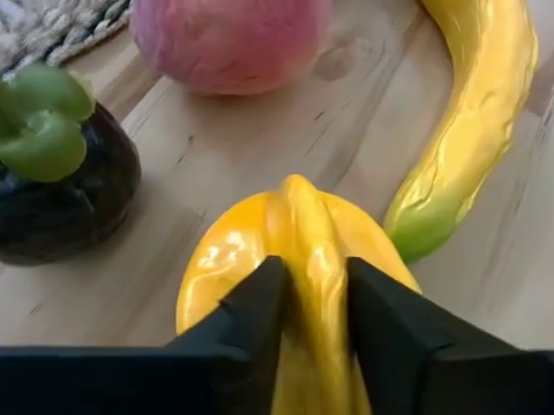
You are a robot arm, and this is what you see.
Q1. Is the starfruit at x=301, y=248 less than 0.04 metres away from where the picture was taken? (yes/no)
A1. no

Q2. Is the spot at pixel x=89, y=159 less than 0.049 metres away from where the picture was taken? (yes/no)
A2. no

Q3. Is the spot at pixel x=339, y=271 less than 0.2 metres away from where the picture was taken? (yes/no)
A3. yes

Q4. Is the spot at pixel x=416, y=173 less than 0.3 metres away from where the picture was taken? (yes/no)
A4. yes

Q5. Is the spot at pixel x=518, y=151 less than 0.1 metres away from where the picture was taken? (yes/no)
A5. no

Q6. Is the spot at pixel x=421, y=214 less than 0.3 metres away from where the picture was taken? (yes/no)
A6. yes

